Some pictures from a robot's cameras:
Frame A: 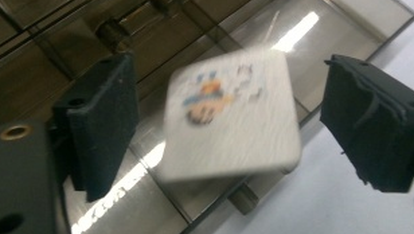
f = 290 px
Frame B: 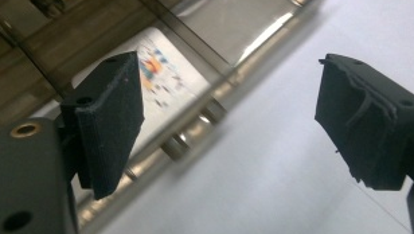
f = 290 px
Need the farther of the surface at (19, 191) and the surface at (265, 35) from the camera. surface at (265, 35)
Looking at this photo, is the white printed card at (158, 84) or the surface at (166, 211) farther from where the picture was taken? white printed card at (158, 84)
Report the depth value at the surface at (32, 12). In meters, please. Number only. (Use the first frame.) 0.09
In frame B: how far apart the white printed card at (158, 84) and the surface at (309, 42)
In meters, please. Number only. 0.09
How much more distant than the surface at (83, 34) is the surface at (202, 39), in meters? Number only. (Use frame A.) 0.06
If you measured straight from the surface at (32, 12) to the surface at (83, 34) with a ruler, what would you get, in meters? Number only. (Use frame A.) 0.02
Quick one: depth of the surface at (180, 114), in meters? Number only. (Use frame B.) 0.13
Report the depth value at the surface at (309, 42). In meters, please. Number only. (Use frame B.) 0.17
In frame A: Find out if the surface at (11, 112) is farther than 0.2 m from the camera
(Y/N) N.
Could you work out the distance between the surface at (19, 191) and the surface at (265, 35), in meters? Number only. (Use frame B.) 0.15
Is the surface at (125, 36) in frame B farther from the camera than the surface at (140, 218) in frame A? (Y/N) Y.
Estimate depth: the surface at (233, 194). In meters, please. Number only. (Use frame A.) 0.12
